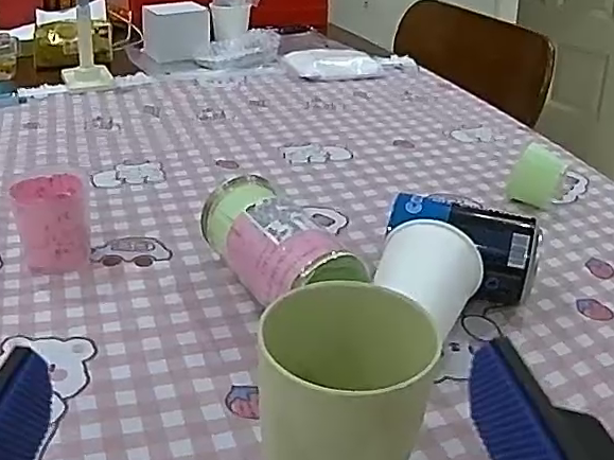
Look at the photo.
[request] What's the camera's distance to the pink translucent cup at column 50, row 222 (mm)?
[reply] Approx. 470 millimetres
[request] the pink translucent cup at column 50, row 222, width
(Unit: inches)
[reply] Approx. 2.2 inches
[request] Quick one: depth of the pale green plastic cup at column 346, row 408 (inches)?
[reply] Approx. 9.5 inches
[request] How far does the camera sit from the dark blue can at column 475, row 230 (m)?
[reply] Approx. 0.446 metres
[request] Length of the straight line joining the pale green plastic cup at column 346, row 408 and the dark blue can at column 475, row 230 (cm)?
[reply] Approx. 24.2 centimetres
